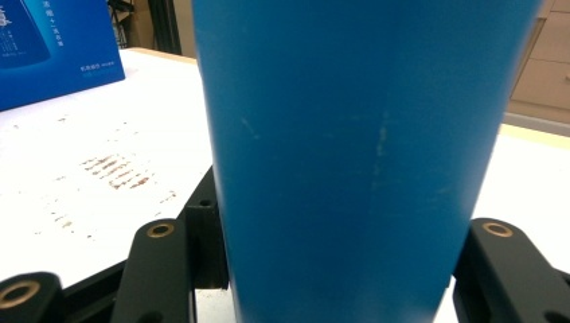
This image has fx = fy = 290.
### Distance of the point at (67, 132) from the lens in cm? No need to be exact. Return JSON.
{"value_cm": 30}

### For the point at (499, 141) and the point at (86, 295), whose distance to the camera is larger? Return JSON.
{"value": "point at (499, 141)"}

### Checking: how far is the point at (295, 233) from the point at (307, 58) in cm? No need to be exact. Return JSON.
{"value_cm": 3}

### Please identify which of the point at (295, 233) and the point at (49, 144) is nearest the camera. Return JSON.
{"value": "point at (295, 233)"}

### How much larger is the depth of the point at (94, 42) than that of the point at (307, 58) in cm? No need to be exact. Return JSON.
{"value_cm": 36}

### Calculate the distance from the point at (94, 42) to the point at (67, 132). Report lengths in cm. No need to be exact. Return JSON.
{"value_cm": 17}

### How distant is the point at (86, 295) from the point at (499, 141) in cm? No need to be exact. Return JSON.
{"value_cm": 35}

